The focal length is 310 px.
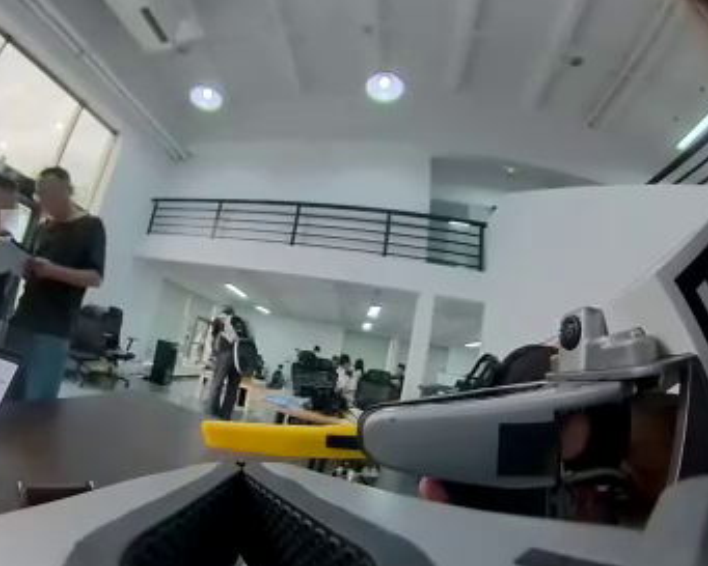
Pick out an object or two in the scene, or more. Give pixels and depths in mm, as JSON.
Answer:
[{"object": "knife", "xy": [277, 434], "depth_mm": 150}]

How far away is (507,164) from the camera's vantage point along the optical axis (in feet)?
18.939

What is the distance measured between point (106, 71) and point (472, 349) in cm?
847.7

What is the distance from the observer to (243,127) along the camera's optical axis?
18.250 ft

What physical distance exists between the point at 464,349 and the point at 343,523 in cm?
753.4

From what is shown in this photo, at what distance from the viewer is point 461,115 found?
18.295ft

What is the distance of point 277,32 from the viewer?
4.169 m

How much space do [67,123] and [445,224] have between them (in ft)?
20.259

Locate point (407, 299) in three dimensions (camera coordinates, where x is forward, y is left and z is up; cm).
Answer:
(541.8, -89.2, -26.7)

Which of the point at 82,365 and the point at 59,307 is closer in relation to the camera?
the point at 59,307

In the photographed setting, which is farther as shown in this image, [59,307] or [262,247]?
[262,247]

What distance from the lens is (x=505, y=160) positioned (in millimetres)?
5677

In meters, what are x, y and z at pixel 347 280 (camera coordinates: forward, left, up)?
(4.905, 0.088, 0.033)

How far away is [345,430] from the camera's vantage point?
0.483 feet

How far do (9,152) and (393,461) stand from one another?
16.672 ft

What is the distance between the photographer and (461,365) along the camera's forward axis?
6999 mm

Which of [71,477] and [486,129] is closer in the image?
[71,477]

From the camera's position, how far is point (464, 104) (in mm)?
5555
